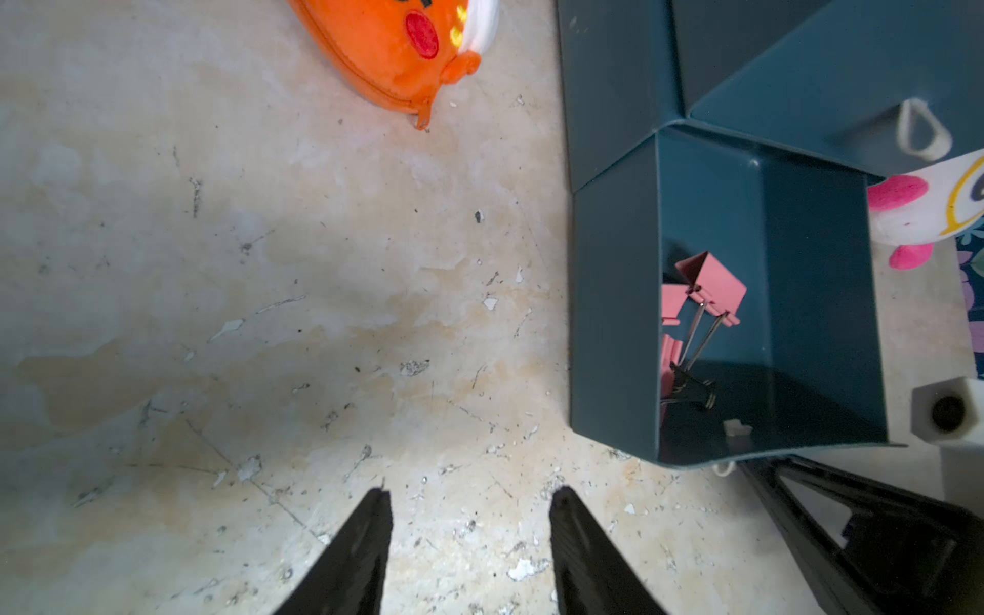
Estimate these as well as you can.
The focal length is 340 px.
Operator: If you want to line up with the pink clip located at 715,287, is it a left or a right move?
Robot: right
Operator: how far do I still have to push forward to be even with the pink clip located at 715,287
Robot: 137 mm
